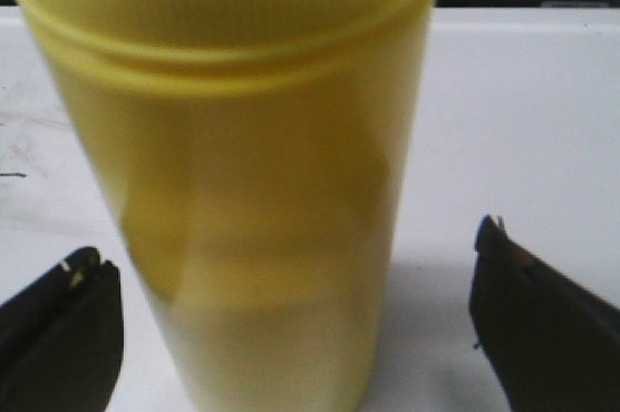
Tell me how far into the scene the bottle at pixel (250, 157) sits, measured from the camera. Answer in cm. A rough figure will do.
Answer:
8
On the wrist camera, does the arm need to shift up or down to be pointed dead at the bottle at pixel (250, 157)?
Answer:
up
